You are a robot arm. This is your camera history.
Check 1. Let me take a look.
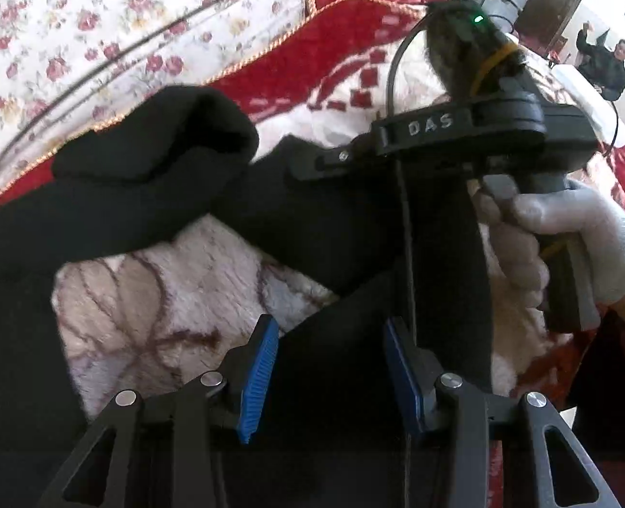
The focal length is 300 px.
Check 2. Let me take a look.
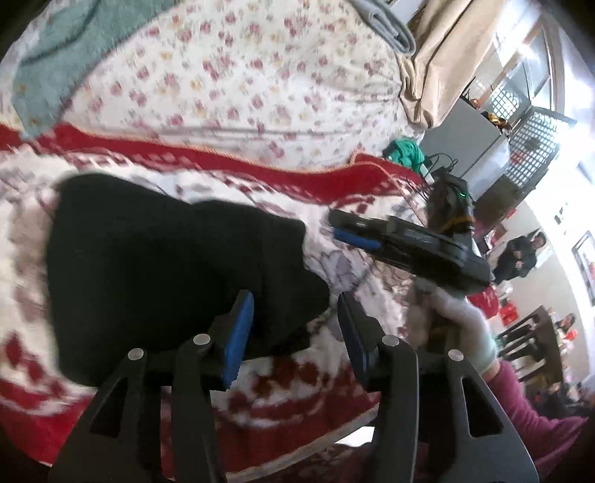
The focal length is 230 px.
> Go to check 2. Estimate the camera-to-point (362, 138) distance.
About 583 mm.
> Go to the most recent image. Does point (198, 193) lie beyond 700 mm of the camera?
No.
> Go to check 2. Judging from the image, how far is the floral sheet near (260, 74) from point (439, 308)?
About 534 mm.
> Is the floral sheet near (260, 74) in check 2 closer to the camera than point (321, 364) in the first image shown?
No.
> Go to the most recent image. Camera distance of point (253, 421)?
About 150 mm.
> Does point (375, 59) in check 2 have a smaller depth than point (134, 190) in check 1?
No.
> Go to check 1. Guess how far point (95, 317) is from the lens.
About 119 mm.
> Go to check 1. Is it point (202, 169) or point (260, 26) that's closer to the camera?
Point (202, 169).
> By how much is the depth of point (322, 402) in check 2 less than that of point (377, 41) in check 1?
83 mm.
